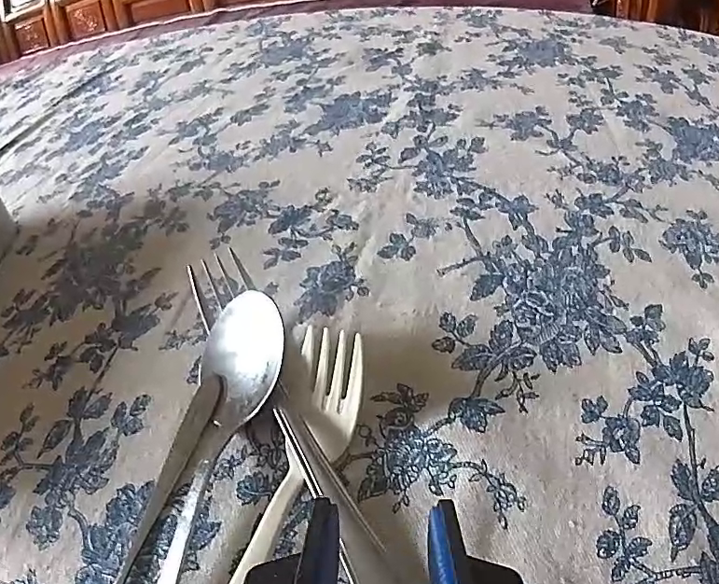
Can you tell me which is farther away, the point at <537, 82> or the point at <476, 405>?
The point at <537, 82> sits farther back.
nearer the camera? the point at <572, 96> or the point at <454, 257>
The point at <454, 257> is the nearer one.
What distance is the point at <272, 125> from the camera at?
14.7 in from the camera.
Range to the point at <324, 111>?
I'd say 15.0 in.
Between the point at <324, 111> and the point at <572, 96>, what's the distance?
I get 6.7 in.
